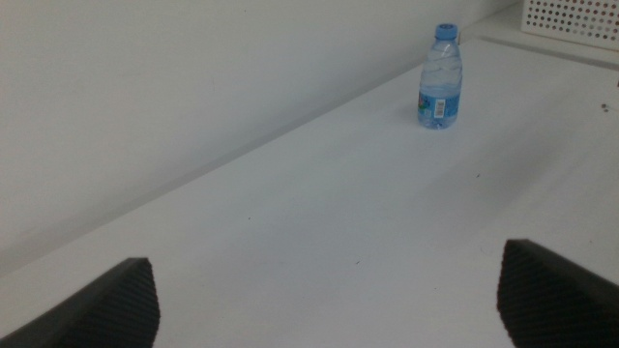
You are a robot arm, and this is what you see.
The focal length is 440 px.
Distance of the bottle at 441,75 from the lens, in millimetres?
The distance between the lens and the bottle at 441,75 is 692 millimetres.
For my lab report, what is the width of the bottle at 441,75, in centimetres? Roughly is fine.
To grasp the bottle at 441,75, the gripper must open about 6 centimetres.
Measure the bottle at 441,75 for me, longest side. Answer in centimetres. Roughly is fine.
End to end, the bottle at 441,75 spans about 17 centimetres.
